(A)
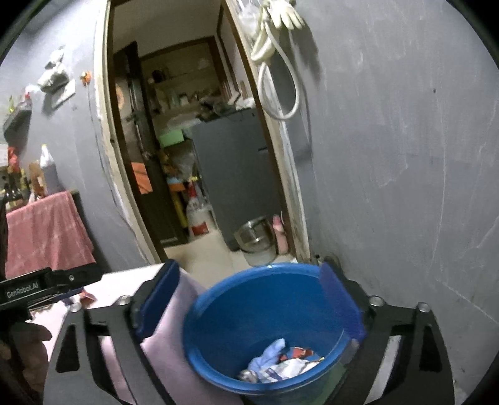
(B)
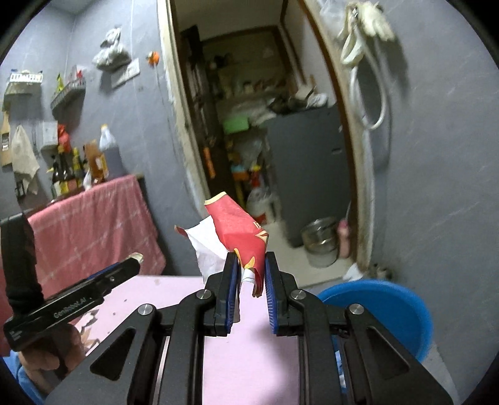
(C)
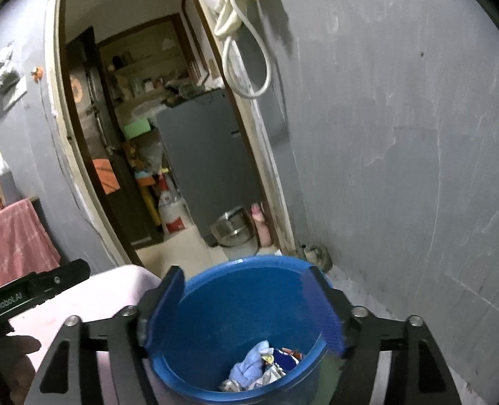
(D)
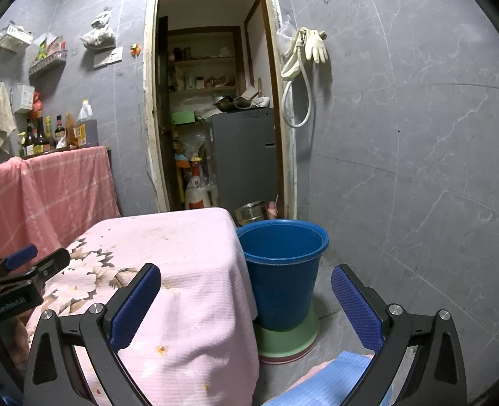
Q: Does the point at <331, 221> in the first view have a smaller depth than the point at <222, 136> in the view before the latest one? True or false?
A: True.
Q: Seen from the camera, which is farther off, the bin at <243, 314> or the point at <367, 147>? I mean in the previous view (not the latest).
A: The point at <367, 147>.
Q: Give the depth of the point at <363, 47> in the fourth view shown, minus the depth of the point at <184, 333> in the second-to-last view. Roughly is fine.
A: 22 cm.
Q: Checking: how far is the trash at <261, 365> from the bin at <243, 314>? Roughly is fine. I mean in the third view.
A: 13 cm.
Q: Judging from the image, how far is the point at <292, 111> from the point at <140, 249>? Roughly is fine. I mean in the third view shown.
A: 152 cm.
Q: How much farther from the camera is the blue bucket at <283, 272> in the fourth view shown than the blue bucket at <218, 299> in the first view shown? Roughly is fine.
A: 11 cm.
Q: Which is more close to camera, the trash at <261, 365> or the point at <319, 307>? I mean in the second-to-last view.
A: The point at <319, 307>.
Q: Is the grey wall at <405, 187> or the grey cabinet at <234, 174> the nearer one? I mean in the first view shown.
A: The grey wall.
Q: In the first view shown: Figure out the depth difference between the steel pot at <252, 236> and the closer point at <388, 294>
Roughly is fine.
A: 54 cm.
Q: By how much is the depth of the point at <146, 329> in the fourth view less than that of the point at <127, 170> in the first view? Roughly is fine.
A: 53 cm.
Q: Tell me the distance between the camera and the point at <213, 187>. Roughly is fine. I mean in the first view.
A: 113 cm.
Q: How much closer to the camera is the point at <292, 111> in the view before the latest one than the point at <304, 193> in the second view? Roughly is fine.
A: 43 cm.
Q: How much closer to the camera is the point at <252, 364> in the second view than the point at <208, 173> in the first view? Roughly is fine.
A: 92 cm.
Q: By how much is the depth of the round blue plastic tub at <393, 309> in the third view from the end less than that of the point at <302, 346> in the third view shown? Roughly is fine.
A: 10 cm.
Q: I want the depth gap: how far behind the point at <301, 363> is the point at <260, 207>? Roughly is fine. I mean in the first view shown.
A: 91 cm.
